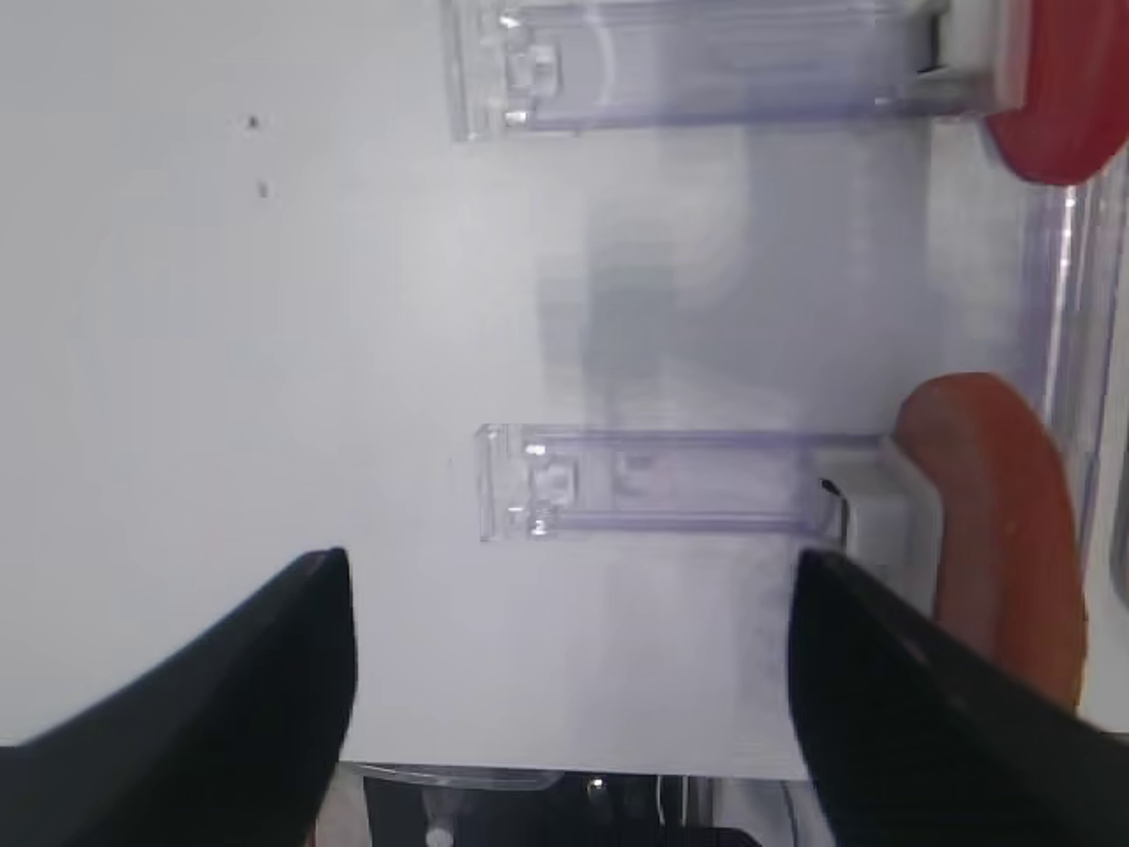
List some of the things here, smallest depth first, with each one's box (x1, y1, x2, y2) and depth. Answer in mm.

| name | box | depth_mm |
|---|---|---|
| orange plastic object | [894, 374, 1087, 709] | 183 |
| red plastic object | [986, 0, 1129, 185] | 187 |

